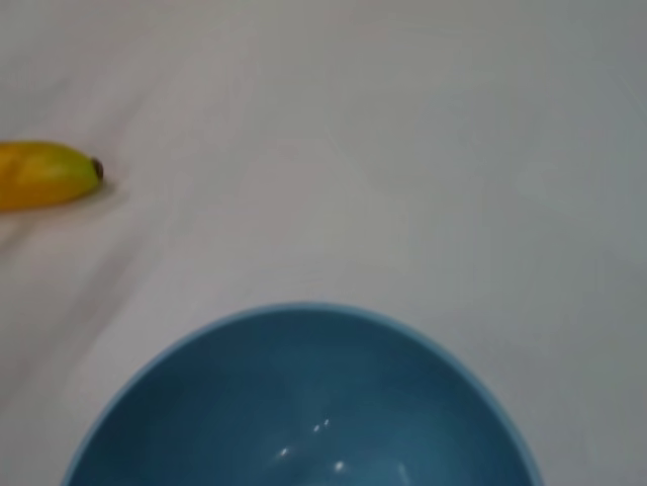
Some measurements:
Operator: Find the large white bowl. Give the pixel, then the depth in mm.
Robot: This image doesn't seem to have a large white bowl in it.
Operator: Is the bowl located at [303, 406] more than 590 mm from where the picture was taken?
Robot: No
